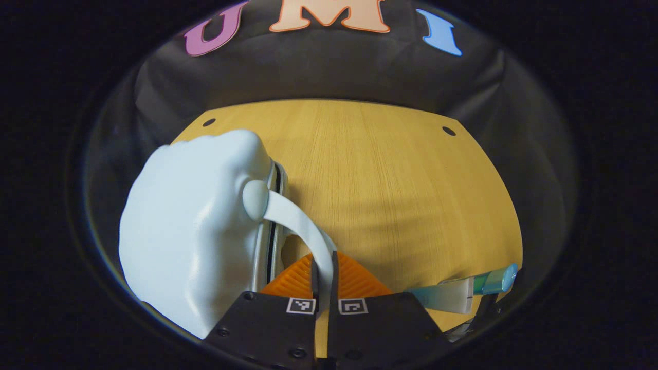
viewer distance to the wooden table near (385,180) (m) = 0.281
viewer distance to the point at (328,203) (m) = 0.254
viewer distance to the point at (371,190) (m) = 0.268
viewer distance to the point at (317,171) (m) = 0.288
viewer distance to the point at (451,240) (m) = 0.214
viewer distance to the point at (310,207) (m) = 0.249
